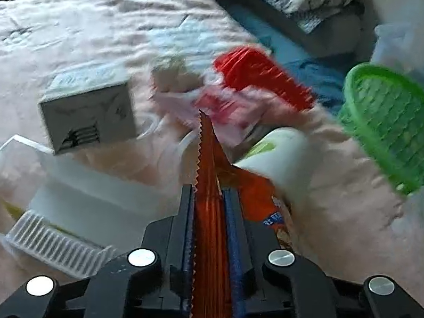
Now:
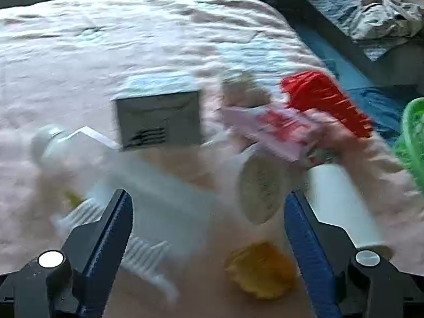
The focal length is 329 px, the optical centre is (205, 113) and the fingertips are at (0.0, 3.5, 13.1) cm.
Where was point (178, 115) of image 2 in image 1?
[107, 110]
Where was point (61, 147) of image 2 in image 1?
out of view
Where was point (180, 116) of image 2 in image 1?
[109, 111]
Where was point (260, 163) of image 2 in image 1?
[199, 150]
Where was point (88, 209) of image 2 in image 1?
[29, 220]
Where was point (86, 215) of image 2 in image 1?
[28, 227]
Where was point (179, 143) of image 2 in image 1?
[113, 138]
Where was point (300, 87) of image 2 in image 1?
[233, 65]
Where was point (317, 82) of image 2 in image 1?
[251, 58]
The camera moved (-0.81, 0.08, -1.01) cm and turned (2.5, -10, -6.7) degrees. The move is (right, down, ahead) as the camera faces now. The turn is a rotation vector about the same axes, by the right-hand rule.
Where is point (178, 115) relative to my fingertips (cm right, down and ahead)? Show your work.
Same point in image 1: (107, 110)
Lens distortion: too large to triangulate
Depth by eye: about 23.5 cm
Right of the camera = (x - centre x) * depth / focal length = (178 - 205) * 23.5 / 329 = -1.9 cm
Down from the camera = (y - centre y) * depth / focal length = (115 - 113) * 23.5 / 329 = 0.1 cm
Offset = (right, down, depth) - fingertips = (-1.9, 0.1, 23.5) - (0.0, 3.5, 13.1) = (-1.9, -3.4, 10.4) cm
If I closed now, would that point be between the fingertips? no
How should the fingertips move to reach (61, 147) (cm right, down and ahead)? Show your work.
Same point in image 1: out of view, so can't triangulate
Depth by eye: about 24.5 cm
Right of the camera: about -11.5 cm
Down from the camera: about 2.7 cm
Offset = (right, down, depth) - fingertips = (-11.5, 2.7, 24.5) - (0.0, 3.5, 13.1) = (-11.5, -0.8, 11.4) cm
If I closed now, would that point be between the fingertips? no
